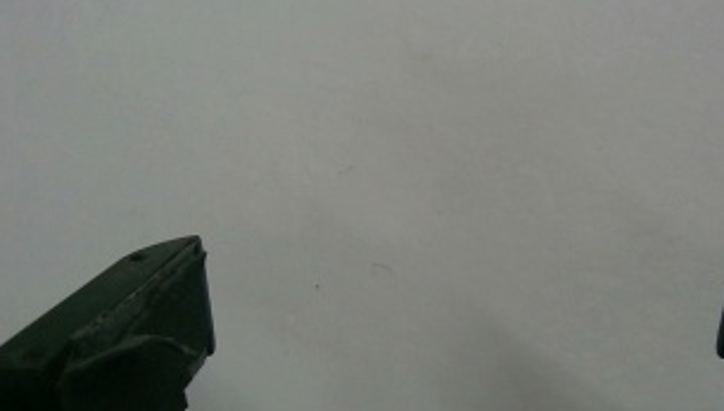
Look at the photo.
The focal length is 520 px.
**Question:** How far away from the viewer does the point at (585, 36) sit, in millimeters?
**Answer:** 191 mm

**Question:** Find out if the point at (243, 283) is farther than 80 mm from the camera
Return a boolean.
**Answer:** True

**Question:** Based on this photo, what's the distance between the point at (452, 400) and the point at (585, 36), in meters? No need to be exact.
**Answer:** 0.14 m

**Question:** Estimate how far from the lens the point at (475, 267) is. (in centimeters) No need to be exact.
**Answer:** 16 cm

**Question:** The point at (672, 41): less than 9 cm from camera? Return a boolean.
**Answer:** False

